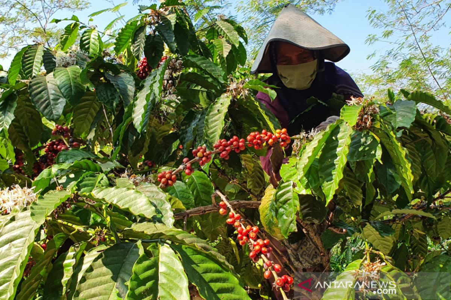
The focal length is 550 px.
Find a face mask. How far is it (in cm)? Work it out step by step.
Location: (298, 74)
Edge pixels: (279, 77), (316, 72)
Size in the image = sqrt((316 - 279)^2 + (77 - 72)^2) = 37 px
Real size: about 15.5 cm
Distance from the camera = focal length * real size / size in the image = 550 * 15.5 / 37 = 230.4 cm
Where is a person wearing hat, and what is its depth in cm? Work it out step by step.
Location: (302, 74)
Edge pixels: (279, 179), (299, 9)
Size in the image = sqrt((299 - 279)^2 + (179 - 9)^2) = 171 px
Real size: about 69.3 cm
Distance from the camera = focal length * real size / size in the image = 550 * 69.3 / 171 = 222.9 cm
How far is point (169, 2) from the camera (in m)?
2.000
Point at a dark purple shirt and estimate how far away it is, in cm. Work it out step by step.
Location: (300, 105)
Edge pixels: (260, 157), (347, 73)
Size in the image = sqrt((347 - 260)^2 + (157 - 73)^2) = 121 px
Real size: about 50.5 cm
Distance from the camera = focal length * real size / size in the image = 550 * 50.5 / 121 = 229.5 cm
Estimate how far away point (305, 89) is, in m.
2.340
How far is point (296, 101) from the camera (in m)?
2.341
